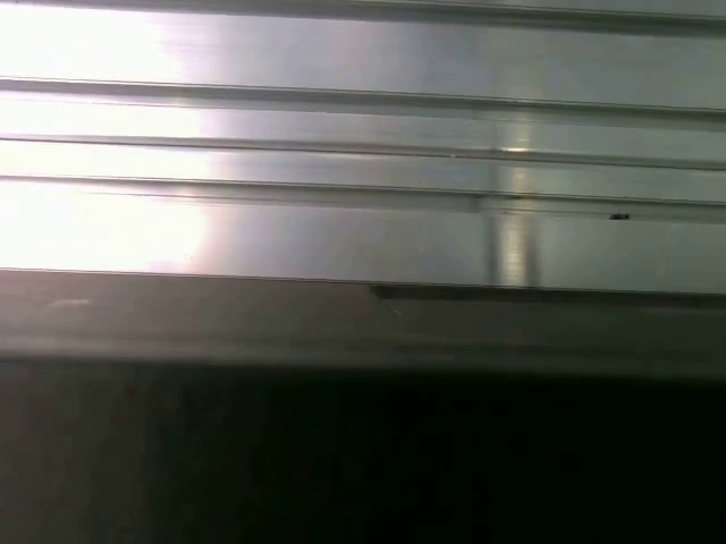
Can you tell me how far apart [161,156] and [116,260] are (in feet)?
0.165

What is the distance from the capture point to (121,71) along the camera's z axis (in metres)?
0.189

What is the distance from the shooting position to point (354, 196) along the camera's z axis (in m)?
0.198

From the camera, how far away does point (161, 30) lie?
7.42 inches

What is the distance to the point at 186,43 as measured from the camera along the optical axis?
0.189 meters

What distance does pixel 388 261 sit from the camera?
0.662 ft

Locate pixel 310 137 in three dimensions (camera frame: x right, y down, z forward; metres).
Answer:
(-0.022, -0.060, 0.193)

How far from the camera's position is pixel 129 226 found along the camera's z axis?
19.8cm

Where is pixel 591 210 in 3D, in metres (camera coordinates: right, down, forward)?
(0.104, -0.030, 0.201)

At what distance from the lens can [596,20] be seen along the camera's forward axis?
0.625 ft

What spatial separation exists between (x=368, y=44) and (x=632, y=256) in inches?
5.92

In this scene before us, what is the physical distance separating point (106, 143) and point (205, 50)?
5.9 centimetres

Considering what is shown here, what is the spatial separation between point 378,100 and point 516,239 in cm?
8.6

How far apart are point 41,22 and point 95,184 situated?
7.0 centimetres

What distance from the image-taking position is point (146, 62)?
189 millimetres

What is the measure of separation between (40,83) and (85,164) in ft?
0.125

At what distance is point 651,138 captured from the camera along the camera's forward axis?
0.195 m

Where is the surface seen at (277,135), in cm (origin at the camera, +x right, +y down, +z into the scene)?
(-3.6, -6.1, 19.3)
